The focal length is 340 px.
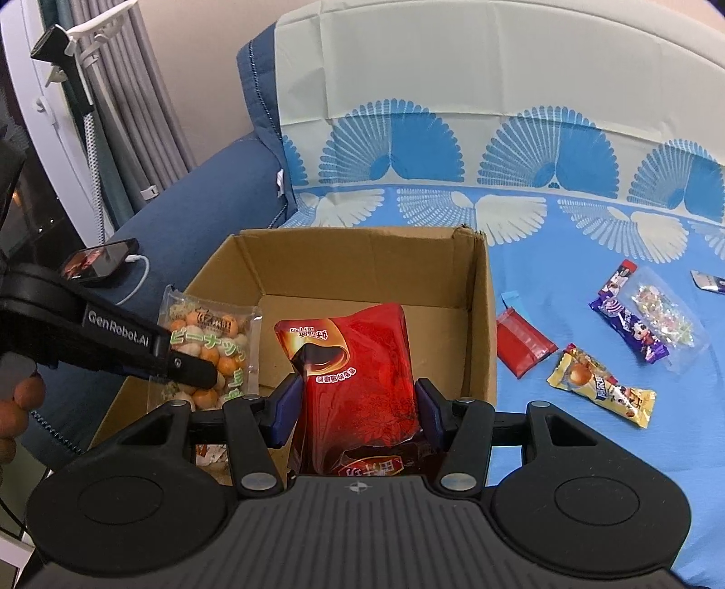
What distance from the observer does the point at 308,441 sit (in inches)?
5.08

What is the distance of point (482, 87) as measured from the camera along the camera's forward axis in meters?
0.459

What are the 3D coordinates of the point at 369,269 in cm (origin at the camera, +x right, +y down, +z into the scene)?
(1.1, -3.7, 37.4)

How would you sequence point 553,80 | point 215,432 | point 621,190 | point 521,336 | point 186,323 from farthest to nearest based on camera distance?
point 621,190 → point 553,80 → point 521,336 → point 186,323 → point 215,432

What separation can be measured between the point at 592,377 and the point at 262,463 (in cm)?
33.5

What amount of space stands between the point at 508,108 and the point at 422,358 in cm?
44.7

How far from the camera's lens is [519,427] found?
0.083 meters

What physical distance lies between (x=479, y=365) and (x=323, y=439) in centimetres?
15.6

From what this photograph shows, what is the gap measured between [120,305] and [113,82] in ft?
2.532

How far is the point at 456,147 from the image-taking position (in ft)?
1.755

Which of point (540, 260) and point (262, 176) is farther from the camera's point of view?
point (262, 176)

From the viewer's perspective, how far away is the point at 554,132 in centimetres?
46.0

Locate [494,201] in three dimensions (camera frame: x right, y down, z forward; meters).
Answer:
(0.238, -0.179, 0.549)

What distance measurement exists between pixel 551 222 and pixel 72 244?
1.391 meters

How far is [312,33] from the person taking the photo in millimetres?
475

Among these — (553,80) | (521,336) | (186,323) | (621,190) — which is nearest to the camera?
(186,323)

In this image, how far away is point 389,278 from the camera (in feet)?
1.228

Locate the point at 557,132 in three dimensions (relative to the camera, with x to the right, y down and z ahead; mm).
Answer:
(341, -294, 458)

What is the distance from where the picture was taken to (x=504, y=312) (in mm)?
384

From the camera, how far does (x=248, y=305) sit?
41.8 centimetres

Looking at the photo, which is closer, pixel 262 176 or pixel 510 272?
pixel 510 272

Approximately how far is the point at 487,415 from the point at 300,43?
670mm

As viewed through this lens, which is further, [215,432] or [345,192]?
[345,192]
